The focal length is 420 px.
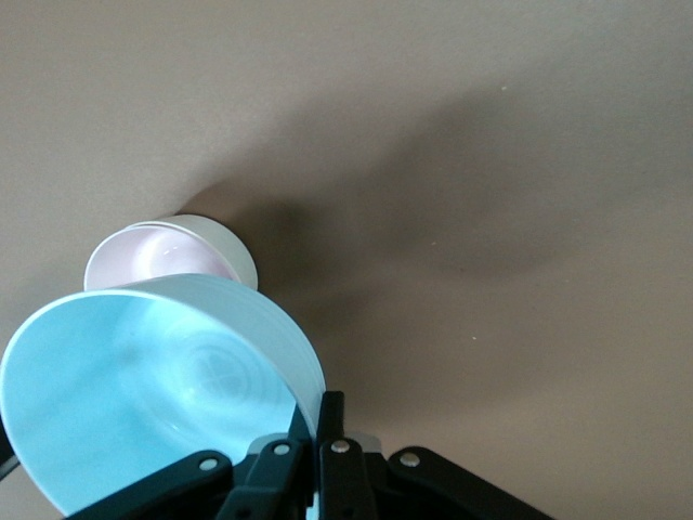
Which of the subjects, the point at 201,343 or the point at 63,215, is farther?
the point at 63,215

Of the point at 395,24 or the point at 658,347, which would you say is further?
the point at 658,347

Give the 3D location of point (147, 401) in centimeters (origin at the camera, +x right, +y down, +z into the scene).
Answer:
(-8.5, 5.9, 17.5)

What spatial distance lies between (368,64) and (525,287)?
17.9cm

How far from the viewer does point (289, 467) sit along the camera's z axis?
0.356 feet

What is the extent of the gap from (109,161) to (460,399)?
0.332 m

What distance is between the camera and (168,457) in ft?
0.567

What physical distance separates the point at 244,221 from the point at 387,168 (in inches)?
4.52

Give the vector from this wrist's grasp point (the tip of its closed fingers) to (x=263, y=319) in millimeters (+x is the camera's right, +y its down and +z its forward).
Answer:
(-18, -41, -24)

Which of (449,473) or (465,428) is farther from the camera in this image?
(465,428)

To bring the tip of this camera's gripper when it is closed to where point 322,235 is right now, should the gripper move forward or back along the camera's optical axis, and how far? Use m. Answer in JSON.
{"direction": "forward", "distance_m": 0.140}

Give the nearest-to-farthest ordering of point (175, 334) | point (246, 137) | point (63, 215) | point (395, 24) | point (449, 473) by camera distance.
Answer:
point (449, 473), point (175, 334), point (395, 24), point (246, 137), point (63, 215)

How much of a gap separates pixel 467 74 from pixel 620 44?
7.8cm

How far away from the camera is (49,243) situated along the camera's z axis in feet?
1.189

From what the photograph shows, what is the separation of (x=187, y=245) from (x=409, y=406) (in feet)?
0.731

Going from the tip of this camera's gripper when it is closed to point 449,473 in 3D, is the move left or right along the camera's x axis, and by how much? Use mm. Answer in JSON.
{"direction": "right", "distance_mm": 36}

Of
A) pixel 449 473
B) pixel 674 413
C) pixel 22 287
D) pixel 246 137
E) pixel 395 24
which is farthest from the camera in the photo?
pixel 22 287

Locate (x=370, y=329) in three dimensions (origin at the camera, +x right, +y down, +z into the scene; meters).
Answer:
(0.017, 0.054, 0.330)

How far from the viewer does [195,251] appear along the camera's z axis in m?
0.310

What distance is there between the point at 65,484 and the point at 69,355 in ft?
0.143

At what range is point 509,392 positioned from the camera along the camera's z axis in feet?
1.081

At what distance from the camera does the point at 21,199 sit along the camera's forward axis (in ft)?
1.142

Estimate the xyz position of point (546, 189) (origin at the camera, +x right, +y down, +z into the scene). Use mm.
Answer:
(122, -45, 258)

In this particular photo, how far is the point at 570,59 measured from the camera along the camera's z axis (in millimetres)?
226

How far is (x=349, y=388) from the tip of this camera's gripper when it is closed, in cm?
20.3

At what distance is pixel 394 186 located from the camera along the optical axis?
276mm

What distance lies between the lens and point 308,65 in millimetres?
256
